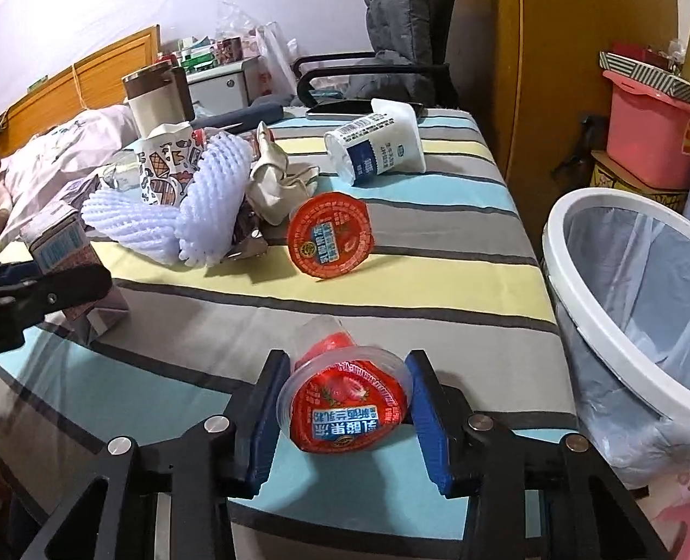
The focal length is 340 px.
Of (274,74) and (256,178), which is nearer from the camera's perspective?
(256,178)

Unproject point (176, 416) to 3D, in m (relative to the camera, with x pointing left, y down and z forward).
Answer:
(0.070, 0.058, 0.120)

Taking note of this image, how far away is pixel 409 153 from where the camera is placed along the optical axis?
0.248 meters

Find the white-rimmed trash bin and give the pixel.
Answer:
[661,330]

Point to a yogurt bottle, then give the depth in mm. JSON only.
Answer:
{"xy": [378, 139], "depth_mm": 231}

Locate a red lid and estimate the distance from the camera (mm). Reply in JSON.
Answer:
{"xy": [345, 406], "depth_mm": 96}

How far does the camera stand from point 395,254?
19.0 centimetres

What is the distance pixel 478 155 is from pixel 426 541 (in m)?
0.316

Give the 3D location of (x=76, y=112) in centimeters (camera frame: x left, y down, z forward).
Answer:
(121.7, -76.0, 100.4)

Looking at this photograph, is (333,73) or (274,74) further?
(274,74)

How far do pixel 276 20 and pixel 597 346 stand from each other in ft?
4.595

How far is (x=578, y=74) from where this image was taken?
0.474m

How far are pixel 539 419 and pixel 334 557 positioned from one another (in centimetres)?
9.0

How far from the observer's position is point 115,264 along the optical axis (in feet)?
0.685

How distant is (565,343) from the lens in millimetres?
157

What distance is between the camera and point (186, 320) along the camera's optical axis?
163mm

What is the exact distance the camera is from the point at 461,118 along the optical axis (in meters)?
0.396

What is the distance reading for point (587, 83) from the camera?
484 millimetres

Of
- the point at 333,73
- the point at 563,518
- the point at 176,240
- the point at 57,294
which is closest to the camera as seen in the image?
the point at 563,518

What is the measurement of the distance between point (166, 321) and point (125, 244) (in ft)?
0.256
